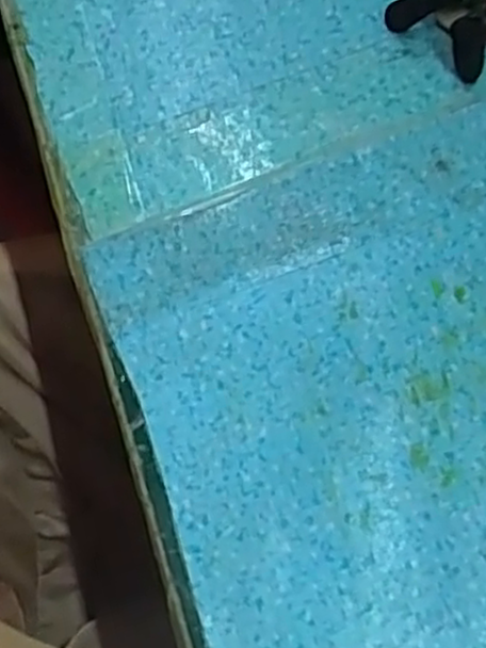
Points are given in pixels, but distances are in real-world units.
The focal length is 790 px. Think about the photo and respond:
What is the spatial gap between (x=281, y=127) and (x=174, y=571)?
13.6cm

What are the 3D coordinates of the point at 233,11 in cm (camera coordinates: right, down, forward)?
(-0.3, -10.7, 26.3)

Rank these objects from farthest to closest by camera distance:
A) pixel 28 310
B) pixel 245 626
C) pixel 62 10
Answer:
pixel 28 310 > pixel 62 10 > pixel 245 626

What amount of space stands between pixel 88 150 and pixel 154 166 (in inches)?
0.84

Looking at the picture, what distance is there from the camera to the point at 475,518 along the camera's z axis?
201 mm

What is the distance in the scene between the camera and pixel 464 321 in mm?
220

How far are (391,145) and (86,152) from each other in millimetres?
95

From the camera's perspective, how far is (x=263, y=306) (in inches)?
8.79

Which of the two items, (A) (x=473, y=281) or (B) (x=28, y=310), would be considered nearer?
(A) (x=473, y=281)

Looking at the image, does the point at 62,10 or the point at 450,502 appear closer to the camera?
the point at 450,502

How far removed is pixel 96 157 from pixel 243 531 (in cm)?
12.1

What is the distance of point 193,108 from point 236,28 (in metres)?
0.035

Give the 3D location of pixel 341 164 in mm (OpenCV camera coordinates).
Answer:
(30, -49, 238)

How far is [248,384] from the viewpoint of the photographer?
21.5 cm

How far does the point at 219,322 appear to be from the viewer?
22.2cm

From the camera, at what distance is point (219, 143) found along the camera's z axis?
0.803 ft

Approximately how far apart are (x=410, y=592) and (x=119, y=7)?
0.205 metres

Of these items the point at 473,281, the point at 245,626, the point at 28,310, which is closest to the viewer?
the point at 245,626

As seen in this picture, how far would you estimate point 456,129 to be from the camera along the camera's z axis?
24.2cm

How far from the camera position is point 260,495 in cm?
20.3

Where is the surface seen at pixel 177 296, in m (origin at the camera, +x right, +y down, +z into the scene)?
(-0.019, -0.008, 0.225)

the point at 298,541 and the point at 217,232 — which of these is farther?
the point at 217,232

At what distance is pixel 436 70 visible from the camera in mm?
253
